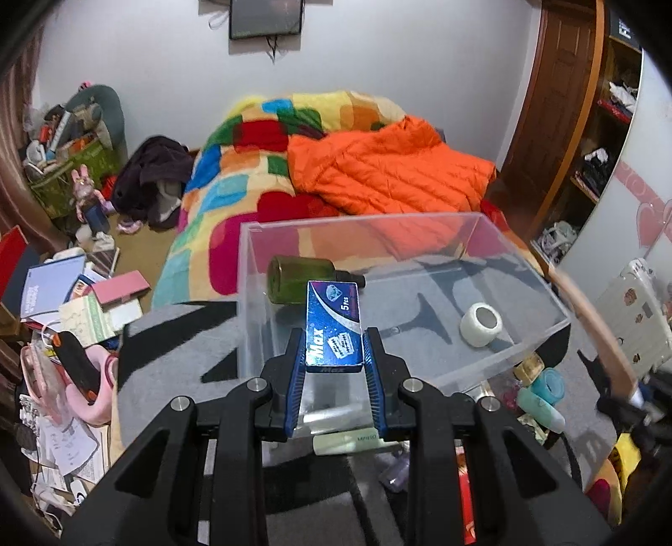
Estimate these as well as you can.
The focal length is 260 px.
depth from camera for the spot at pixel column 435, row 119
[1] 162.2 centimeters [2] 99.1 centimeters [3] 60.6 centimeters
1
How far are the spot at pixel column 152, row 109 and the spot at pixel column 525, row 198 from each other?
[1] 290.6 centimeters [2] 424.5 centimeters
1
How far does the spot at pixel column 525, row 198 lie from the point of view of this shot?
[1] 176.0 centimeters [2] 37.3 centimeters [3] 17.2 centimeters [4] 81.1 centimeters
1
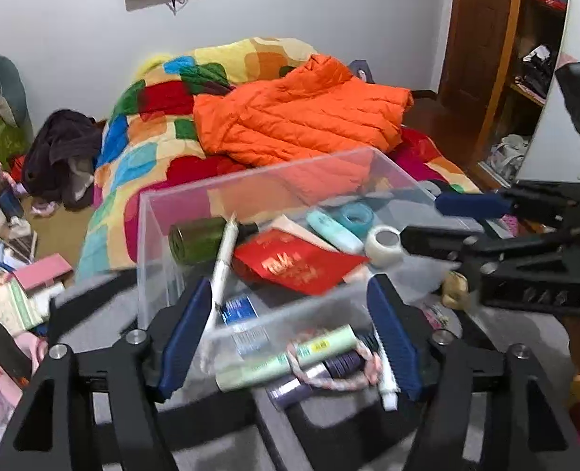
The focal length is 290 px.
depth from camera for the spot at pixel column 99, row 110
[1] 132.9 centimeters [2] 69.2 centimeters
1
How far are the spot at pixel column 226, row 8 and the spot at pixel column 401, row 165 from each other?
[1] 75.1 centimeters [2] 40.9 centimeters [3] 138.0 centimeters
3
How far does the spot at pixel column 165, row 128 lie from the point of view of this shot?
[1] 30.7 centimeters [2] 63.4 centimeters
2
